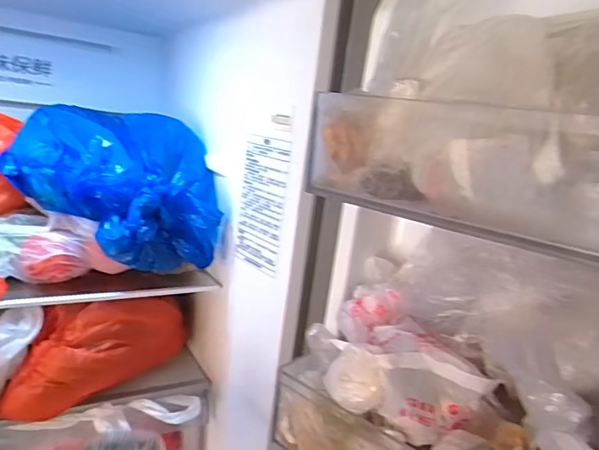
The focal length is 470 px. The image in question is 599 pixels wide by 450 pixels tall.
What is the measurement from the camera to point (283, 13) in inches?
18.26

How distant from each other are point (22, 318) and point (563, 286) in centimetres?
52.7

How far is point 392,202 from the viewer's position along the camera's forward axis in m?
0.251

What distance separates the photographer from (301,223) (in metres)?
0.472

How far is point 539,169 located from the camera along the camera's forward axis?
20.3 cm

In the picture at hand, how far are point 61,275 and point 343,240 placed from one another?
336mm

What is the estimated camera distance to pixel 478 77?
0.230 metres

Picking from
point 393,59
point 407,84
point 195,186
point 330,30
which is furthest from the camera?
point 195,186

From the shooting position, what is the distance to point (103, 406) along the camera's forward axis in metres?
0.542

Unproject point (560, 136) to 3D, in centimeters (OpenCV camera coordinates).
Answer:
(10.8, -3.7, 19.7)

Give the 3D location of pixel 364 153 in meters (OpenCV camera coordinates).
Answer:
(0.035, -0.039, 0.259)

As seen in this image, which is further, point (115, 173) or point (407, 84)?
point (115, 173)

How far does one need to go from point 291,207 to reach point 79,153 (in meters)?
0.239

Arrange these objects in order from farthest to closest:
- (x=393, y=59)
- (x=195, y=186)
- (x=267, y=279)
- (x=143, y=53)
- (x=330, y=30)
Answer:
(x=143, y=53), (x=195, y=186), (x=267, y=279), (x=330, y=30), (x=393, y=59)

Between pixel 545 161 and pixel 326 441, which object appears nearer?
pixel 545 161

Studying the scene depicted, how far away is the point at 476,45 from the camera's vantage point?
0.235 metres

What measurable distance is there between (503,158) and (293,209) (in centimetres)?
27.7

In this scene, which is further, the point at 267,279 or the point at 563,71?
the point at 267,279

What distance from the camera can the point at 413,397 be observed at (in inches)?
10.41

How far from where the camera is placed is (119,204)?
0.516 m

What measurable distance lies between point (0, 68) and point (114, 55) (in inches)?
6.48

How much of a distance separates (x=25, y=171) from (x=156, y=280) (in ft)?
0.639

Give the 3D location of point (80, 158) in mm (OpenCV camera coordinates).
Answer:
(-232, -71, 500)
